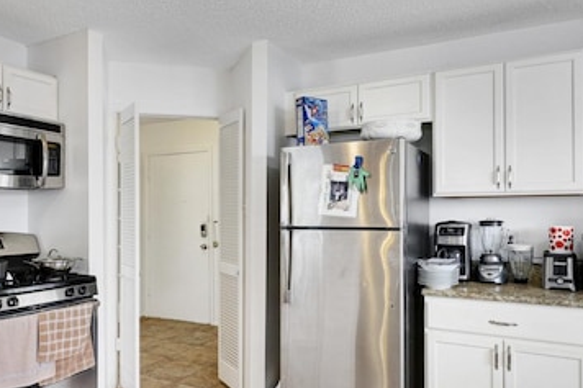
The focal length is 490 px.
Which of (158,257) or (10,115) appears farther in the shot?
(158,257)

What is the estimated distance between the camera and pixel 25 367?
2.31 m

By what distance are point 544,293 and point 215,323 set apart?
3592 millimetres

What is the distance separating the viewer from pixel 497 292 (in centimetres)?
265

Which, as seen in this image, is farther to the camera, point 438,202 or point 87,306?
point 438,202

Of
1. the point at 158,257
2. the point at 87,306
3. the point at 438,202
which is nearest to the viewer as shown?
the point at 87,306

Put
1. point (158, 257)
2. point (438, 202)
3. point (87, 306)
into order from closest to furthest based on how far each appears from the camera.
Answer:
point (87, 306)
point (438, 202)
point (158, 257)

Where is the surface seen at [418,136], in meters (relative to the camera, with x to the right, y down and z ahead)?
(0.70, -0.32, 2.86)

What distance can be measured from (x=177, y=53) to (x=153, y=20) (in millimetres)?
539

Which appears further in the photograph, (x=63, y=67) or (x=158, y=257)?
(x=158, y=257)

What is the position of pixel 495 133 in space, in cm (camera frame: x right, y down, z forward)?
(115, -34, 295)

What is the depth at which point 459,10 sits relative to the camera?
113 inches

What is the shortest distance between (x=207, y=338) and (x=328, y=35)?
10.5ft

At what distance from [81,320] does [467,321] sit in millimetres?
2107

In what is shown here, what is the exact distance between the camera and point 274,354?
3.29m

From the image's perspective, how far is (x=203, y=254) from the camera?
17.7ft

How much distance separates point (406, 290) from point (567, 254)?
2.80 feet

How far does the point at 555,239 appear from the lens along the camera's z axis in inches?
113

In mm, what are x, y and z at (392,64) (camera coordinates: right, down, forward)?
(673, -884, 3482)

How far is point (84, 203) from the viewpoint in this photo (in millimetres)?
2906

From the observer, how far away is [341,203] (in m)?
2.74

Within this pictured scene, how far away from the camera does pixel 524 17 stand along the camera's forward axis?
3014 mm

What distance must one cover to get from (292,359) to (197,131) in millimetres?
3296
